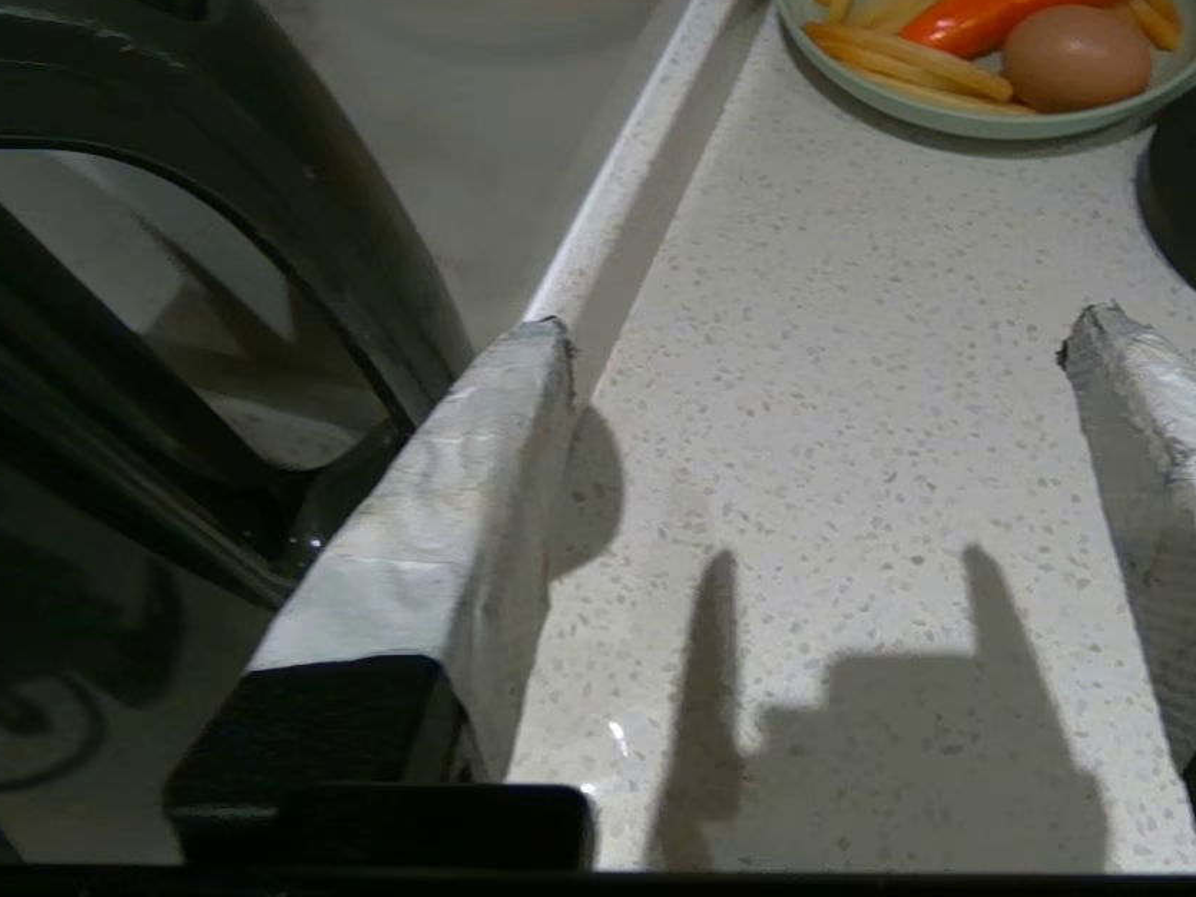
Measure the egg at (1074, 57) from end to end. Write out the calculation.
Real span ≈ 5.7 cm
Opposite edges: (1005, 64), (1150, 50)
Span in the image = √((1150 − 1005)² + (64 − 50)²) = 146 px
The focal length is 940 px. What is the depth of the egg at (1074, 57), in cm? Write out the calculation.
Distance from the camera = focal length × real span / span in the image = 940 × 5.7 / 146 = 36.7 cm
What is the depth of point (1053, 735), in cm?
26.8
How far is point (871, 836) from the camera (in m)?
0.255
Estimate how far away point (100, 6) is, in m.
0.105
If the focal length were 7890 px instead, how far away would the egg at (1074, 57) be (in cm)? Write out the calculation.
Distance from the camera = focal length × real span / span in the image = 7890 × 5.7 / 146 = 308.0 cm
